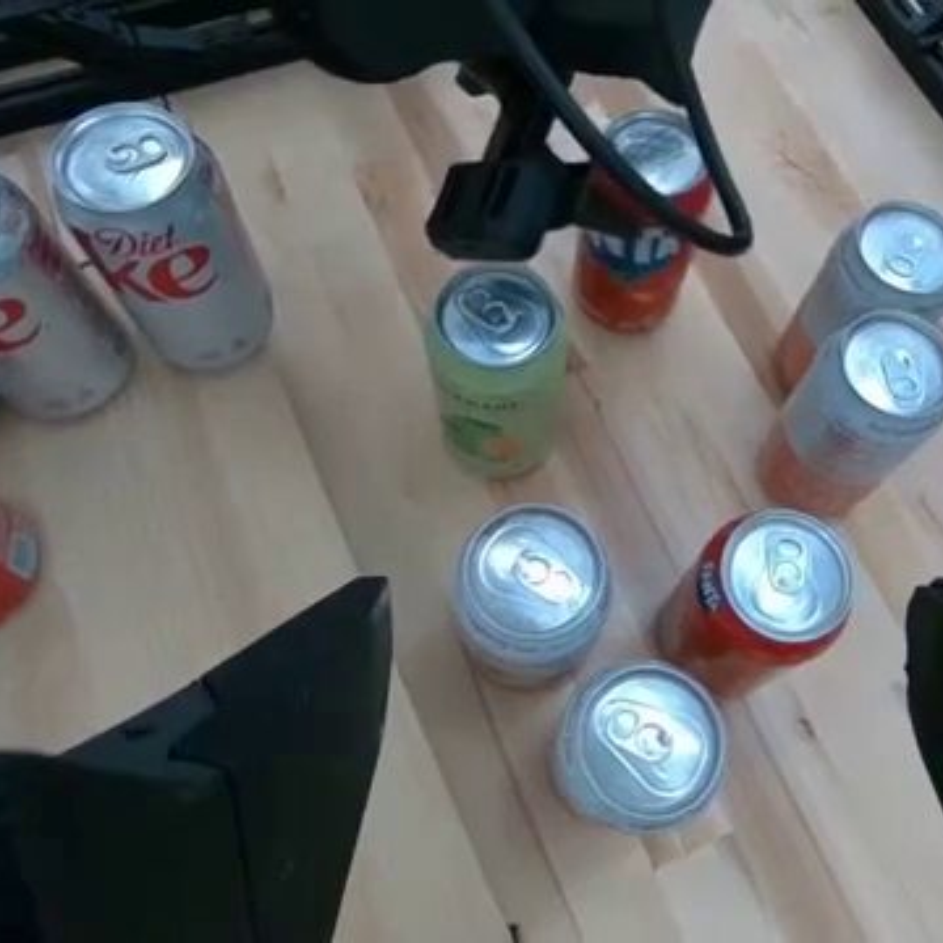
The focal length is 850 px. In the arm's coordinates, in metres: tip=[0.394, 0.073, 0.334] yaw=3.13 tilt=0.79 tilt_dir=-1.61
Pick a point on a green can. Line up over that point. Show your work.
Green can: pixel (496, 373)
Spot straight below the gripper: (588, 774)
Error right in the picture ≈ -0.041 m
Error up in the picture ≈ 0.166 m
Picture right, in the arm's axes = (cos(yaw), sin(yaw)) = (cos(3.13), sin(3.13)) = (-1.000, 0.012)
Picture up, in the arm's axes = (-sin(yaw), cos(yaw)) = (-0.012, -1.000)
Move = error right × picture right + error up × picture up = -0.041 × (-1.000, 0.012) + 0.166 × (-0.012, -1.000) = (0.039, -0.166) m
New position = tip + move = (0.394, 0.073) + (0.039, -0.166) = (0.433, -0.093) m
Distance to move = √(0.039² + (-0.166)²) = 0.171 m
Lined up already (within 0.02 m)? 0.171 ≥ 0.02, so no
